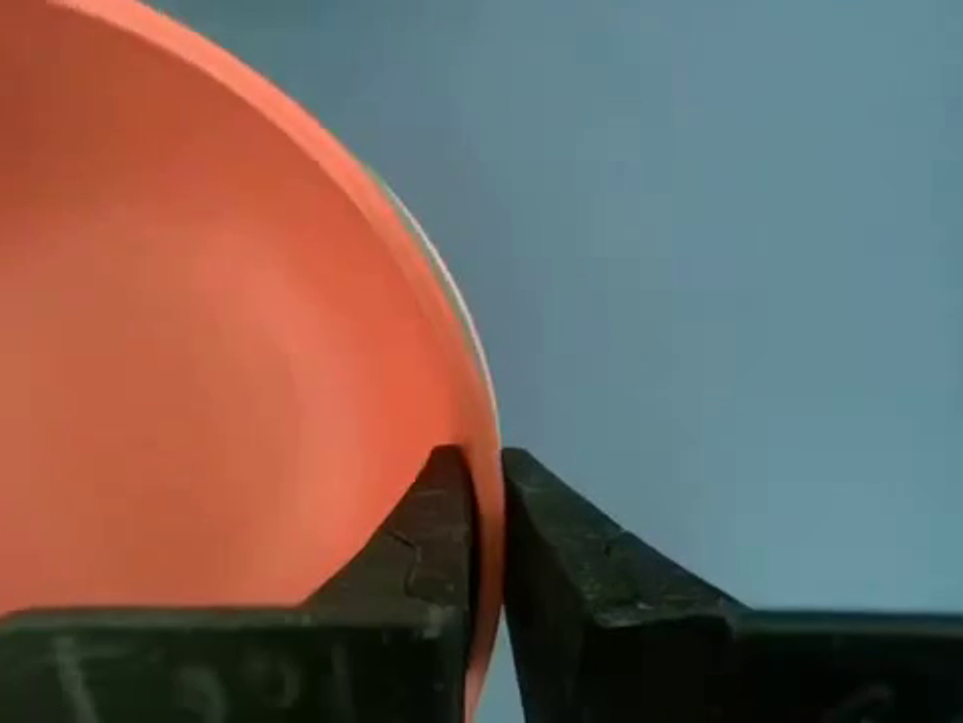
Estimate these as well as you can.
If I wanted my jaws lined up with the top coral-red round bowl at (77,344), how far would I slide sideways? left by 7.5 centimeters
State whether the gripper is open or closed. closed on a rim
In the end effector frame, what up/down move lines me up with the top coral-red round bowl at (77,344)? up by 1.6 centimeters
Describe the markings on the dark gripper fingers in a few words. faint pale scuffs and scratches
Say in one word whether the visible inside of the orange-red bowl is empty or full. Empty
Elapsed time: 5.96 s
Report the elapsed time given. The elapsed time is 5.96 s.
